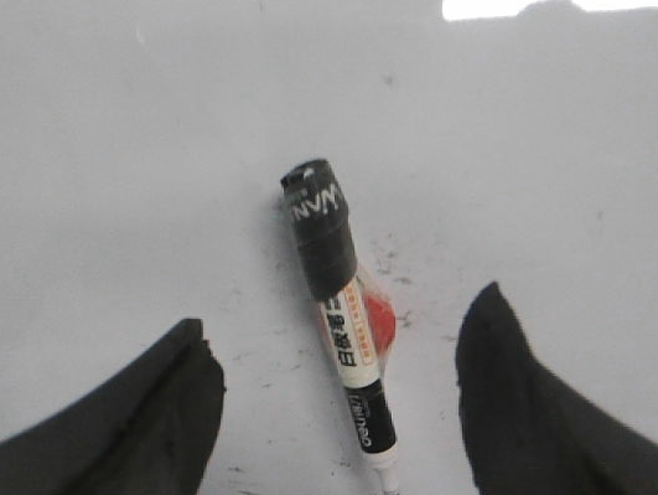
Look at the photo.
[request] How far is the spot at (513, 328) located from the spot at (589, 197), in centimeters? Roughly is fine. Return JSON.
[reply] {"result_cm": 13}
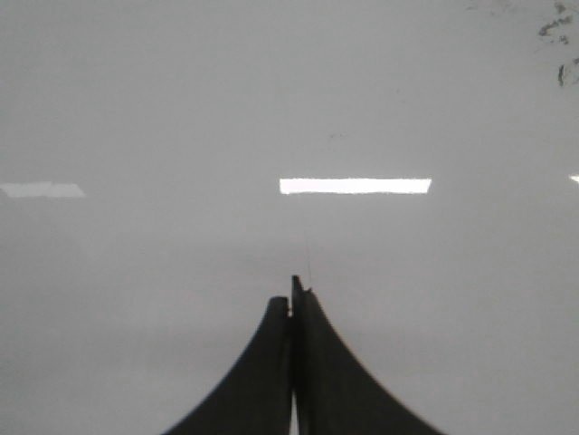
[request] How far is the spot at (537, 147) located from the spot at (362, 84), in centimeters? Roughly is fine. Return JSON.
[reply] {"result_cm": 13}
